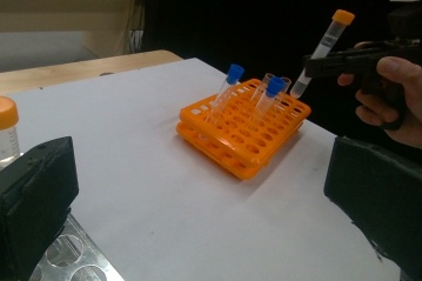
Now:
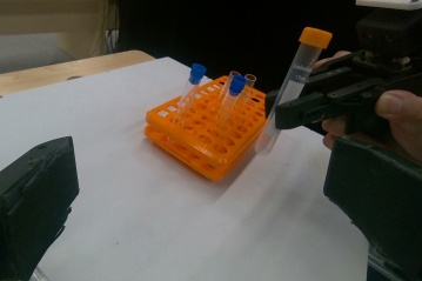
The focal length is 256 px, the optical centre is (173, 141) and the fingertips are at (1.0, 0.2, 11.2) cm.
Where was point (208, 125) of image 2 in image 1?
[240, 125]
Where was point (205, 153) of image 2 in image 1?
[237, 152]
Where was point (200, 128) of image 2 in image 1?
[232, 128]
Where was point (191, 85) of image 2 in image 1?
[227, 85]
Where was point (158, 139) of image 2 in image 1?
[190, 136]
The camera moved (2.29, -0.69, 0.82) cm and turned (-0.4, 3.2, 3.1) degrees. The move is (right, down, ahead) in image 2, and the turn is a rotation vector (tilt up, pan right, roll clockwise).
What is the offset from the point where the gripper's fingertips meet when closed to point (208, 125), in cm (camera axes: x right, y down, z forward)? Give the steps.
Same point in image 1: (240, 125)
Lens distortion: small
Corrected for the turn = (240, 125) rotated by (0.4, -3.2, -3.1) degrees = (224, 120)
Shift in x = 224 - 208 = 16 px
Pixels from centre = 224 - 173 = 51 px
Depth = (focal length × move right - pixels from centre × move ahead) / shift = (256 × 2.29 - 51 × 0.82) / 16 = (586.24 - 41.82) / 16 = 544.42 / 16 = 34.0 cm
Right of the camera = (x - centre x) × depth / focal length = (208 - 173) × 34.0 / 256 = 4.6 cm
Down from the camera = (y - centre y) × depth / focal length = (125 - 141) × 34.0 / 256 = -2.1 cm
From the fingertips = (right, down, depth) - fingertips = (4.6, -2.1, 34.0) - (1.0, 0.2, 11.2) = (3.6, -2.3, 22.8) cm
Between the fingers? no
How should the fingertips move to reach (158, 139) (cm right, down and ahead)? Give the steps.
Same point in image 1: (190, 136)
Lens distortion: small
Corrected for the turn = (190, 136) rotated by (0.4, -3.2, -3.1) degrees = (175, 134)
Shift in x = 175 - 158 = 17 px
Pixels from centre = 175 - 173 = 2 px
Depth = (focal length × move right - pixels from centre × move ahead) / shift = (256 × 2.29 - 2 × 0.82) / 17 = (586.24 - 1.64) / 17 = 584.6 / 17 = 34.4 cm
Right of the camera = (x - centre x) × depth / focal length = (158 - 173) × 34.4 / 256 = -2.0 cm
Down from the camera = (y - centre y) × depth / focal length = (139 - 141) × 34.4 / 256 = -0.3 cm
From the fingertips = (right, down, depth) - fingertips = (-2.0, -0.3, 34.4) - (1.0, 0.2, 11.2) = (-3.0, -0.5, 23.2) cm
Between the fingers? no
